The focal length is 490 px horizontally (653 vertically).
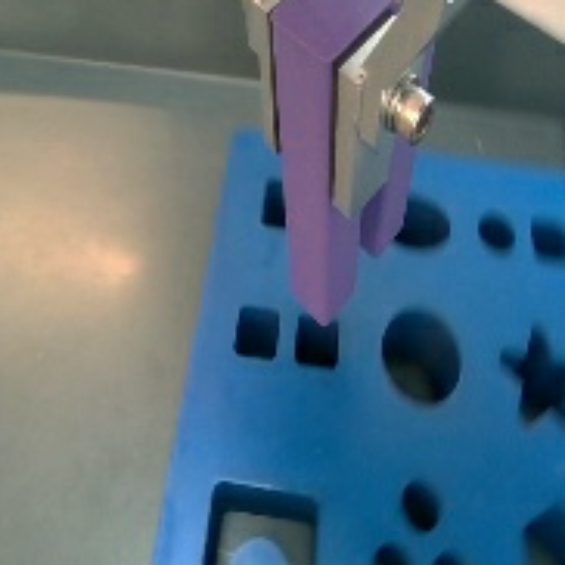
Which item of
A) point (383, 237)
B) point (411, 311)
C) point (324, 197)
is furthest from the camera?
point (411, 311)

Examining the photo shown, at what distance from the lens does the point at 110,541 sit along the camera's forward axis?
27.2cm

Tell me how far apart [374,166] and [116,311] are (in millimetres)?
235

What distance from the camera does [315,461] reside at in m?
0.239

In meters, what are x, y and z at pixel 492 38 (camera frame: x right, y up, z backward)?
(0.161, 0.140, -0.358)

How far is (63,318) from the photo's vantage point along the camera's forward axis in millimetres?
324

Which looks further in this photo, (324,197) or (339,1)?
(324,197)

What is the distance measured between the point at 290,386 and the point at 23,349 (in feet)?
0.594

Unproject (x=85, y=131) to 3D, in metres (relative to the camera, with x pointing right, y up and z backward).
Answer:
(-0.158, 0.091, -0.389)

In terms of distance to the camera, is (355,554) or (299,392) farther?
(299,392)

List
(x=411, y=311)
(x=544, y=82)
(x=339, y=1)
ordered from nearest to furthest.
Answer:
(x=339, y=1) → (x=411, y=311) → (x=544, y=82)

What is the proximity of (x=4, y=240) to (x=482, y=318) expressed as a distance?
1.057ft

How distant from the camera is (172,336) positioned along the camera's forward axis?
1.049 ft

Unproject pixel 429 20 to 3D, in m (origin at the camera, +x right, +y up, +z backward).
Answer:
(0.031, 0.041, -0.099)

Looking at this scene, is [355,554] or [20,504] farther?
[20,504]

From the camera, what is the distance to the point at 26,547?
271 millimetres

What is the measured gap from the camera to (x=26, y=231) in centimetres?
35.1

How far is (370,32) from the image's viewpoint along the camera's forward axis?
124mm

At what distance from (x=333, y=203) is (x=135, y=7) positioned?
1.013ft

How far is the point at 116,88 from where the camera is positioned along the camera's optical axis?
1.339 ft

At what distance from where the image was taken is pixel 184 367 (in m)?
0.311

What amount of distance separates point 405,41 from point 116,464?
25.1cm

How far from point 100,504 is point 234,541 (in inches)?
3.06
